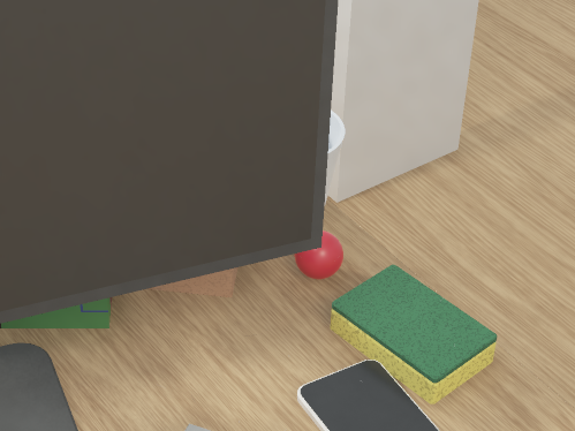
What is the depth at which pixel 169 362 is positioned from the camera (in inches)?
41.87

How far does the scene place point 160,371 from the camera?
105.6 centimetres

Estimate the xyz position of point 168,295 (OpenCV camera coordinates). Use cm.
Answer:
(-9.6, 6.5, 112.2)

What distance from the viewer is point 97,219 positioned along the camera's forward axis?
2.957 feet

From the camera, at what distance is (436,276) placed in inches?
99.21

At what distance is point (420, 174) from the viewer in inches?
108.35

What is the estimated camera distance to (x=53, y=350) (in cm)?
106.8

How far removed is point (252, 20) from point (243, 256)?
19.1 centimetres

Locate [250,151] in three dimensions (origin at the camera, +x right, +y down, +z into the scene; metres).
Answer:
(-0.024, -0.042, 0.916)

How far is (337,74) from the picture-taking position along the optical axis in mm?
2507

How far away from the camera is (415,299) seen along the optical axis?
108.6 centimetres
